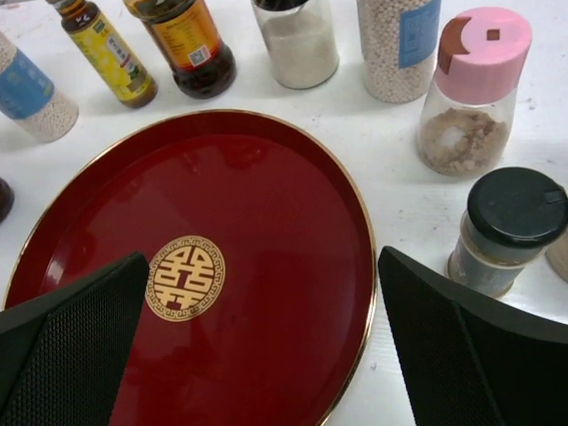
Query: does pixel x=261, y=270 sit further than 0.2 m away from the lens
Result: yes
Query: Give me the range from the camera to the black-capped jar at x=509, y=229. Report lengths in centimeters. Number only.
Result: 17.2
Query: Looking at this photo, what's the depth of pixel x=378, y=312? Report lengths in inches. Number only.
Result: 10.7
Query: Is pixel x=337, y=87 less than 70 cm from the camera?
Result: yes
